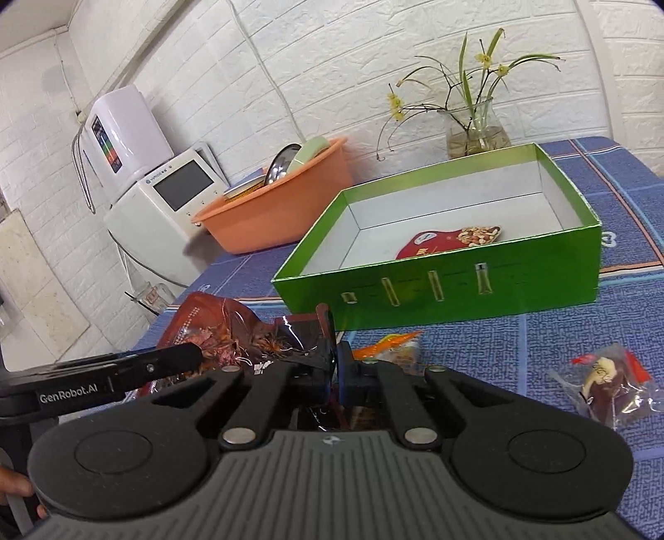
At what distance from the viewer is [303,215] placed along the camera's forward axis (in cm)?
49.9

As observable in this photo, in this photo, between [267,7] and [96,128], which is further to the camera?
[96,128]

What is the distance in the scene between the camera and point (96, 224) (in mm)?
898

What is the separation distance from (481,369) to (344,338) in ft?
0.426

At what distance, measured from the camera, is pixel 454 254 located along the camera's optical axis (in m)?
0.197

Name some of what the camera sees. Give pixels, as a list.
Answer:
- dark glossy packet (303, 337)

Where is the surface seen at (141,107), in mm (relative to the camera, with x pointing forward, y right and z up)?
(660, -538, 456)

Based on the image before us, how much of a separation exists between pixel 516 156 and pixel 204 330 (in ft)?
1.232

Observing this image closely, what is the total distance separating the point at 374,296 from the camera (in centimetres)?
24.7

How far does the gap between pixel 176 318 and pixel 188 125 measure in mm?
793

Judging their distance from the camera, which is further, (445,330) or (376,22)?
(376,22)

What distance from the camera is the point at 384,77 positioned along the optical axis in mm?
511

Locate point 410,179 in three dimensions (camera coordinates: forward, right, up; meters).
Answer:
(0.382, 0.100, 0.118)

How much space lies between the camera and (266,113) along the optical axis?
2.176 feet

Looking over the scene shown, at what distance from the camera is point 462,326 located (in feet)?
0.753

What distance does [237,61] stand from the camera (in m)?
0.594

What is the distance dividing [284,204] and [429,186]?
226 millimetres

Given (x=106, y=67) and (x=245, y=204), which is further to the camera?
(x=106, y=67)
